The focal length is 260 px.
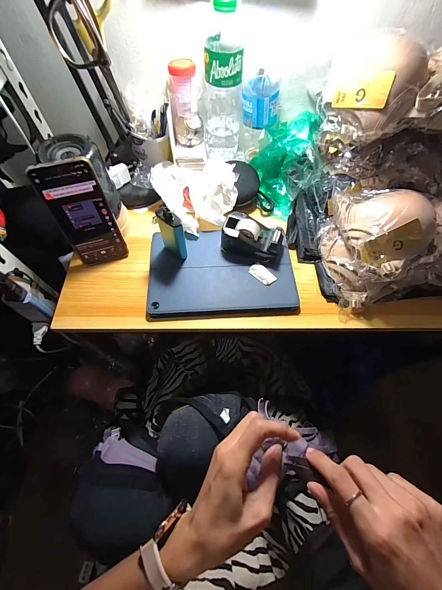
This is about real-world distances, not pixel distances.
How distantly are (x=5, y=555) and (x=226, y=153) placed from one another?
123.2 centimetres

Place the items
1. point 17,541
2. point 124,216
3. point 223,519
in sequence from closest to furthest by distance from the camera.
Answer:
point 223,519, point 124,216, point 17,541

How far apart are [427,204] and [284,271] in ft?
0.675

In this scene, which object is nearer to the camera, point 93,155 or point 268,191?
point 93,155

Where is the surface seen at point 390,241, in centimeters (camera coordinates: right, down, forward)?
(22.5, -7.1, 33.9)

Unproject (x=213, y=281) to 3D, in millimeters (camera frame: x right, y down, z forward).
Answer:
(-13, -22, 421)

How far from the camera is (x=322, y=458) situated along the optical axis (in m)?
0.236

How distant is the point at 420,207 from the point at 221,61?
34.5 cm

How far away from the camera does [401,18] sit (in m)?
0.370

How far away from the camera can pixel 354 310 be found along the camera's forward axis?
40.7 cm

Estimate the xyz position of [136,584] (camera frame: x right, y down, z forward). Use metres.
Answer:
(-0.073, 0.250, 0.221)

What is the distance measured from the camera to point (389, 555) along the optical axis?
17.9 centimetres

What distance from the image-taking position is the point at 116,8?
1.177 ft

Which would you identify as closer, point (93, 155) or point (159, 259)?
point (93, 155)

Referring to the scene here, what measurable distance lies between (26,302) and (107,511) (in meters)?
0.312

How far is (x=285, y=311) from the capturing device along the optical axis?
0.412 metres

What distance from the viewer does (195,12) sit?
14.35 inches

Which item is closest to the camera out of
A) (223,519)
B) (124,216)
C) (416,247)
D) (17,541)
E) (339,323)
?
(223,519)

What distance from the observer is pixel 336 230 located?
424 mm

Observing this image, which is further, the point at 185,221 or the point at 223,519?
the point at 185,221

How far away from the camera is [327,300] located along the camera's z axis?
420 mm

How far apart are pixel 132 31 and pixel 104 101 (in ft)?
0.360

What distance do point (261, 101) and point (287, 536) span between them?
65.7cm
